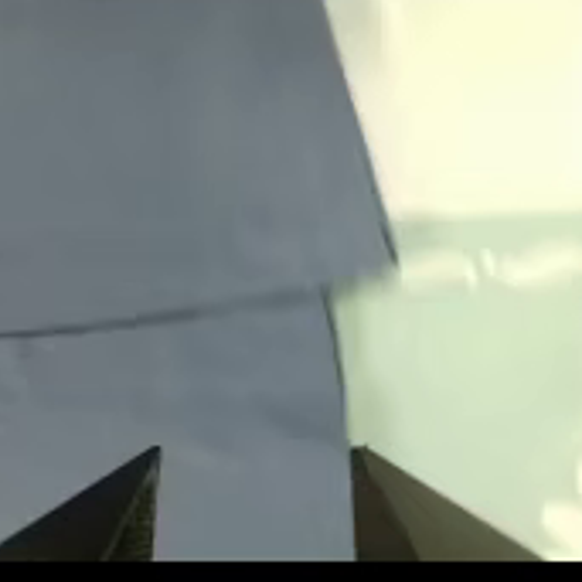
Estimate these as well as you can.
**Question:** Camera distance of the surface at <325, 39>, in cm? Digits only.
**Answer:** 23.7

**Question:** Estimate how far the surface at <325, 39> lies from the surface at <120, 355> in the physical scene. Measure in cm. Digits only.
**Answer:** 14.8

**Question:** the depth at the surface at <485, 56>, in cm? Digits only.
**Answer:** 22.3

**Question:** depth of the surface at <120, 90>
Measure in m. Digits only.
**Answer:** 0.268

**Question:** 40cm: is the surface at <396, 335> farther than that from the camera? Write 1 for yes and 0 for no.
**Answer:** 0

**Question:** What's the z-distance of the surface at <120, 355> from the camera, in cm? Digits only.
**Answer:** 31.0

